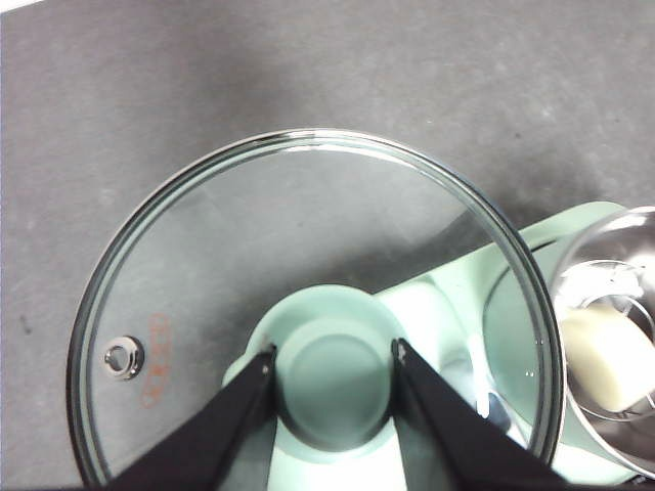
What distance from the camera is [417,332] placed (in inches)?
12.00

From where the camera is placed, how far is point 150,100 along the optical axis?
1.370ft

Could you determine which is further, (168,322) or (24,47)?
(24,47)

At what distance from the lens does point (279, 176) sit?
41.3 centimetres

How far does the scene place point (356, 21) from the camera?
452 mm

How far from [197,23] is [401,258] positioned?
0.29 meters

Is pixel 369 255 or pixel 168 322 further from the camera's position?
pixel 369 255

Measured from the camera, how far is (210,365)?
376mm

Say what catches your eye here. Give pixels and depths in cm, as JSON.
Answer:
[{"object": "smooth bun", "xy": [606, 358], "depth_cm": 27.7}]

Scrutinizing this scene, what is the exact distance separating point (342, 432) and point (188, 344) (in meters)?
0.30

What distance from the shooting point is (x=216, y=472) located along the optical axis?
0.07 meters

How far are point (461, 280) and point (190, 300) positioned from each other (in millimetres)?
217

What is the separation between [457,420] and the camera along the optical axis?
0.08 metres

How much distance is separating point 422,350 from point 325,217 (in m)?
0.16

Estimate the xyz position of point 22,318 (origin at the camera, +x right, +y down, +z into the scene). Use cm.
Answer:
(-24.9, 5.8, 37.1)

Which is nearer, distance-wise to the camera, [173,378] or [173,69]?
[173,378]

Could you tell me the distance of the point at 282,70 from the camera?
43.5 centimetres

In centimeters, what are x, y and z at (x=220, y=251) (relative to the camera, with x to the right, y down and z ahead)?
(-9.7, 0.4, 39.5)
